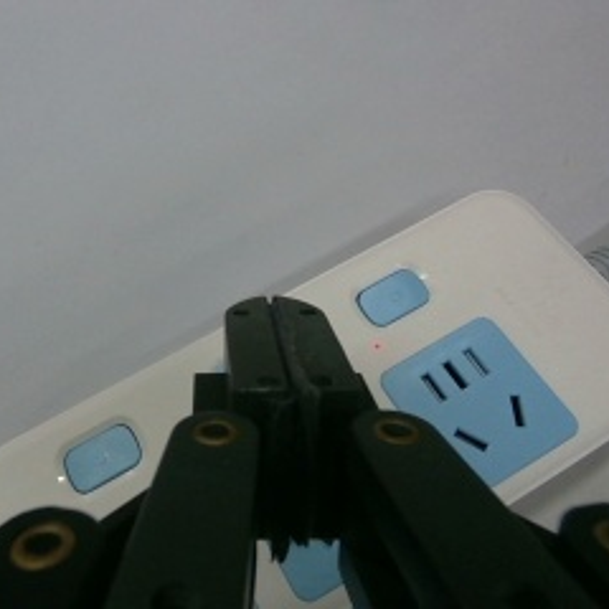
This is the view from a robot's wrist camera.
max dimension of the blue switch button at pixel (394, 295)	18 mm
